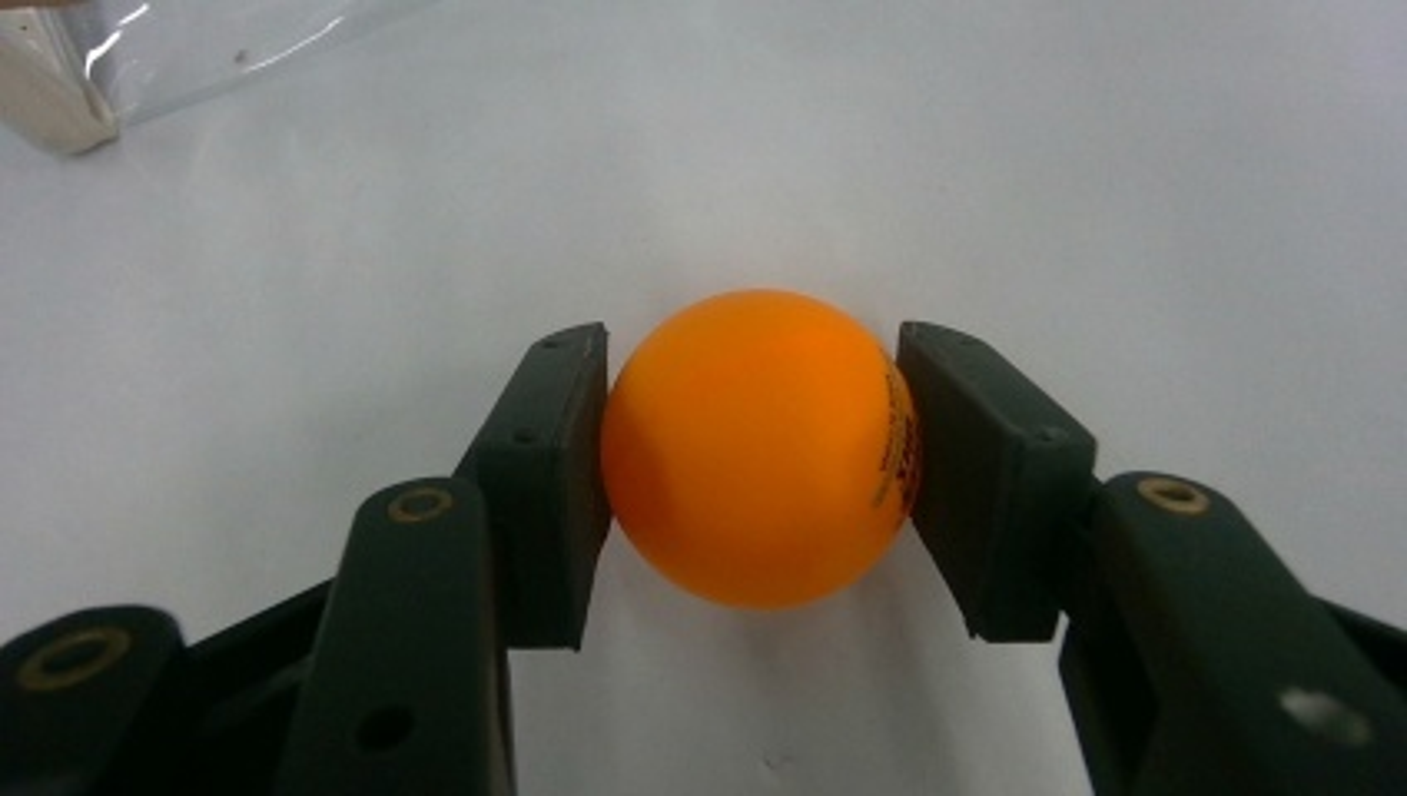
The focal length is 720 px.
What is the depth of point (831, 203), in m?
0.119
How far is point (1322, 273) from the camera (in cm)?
11.4
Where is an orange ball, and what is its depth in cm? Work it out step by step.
Position in the image: (758, 426)
Opposite edges: (602, 447), (917, 447)
Span in the image = 917 - 602 = 315 px
Actual span ≈ 3.9 cm
Depth = focal length * actual span / span in the image = 720 * 3.9 / 315 = 8.9 cm
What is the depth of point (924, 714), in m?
0.107
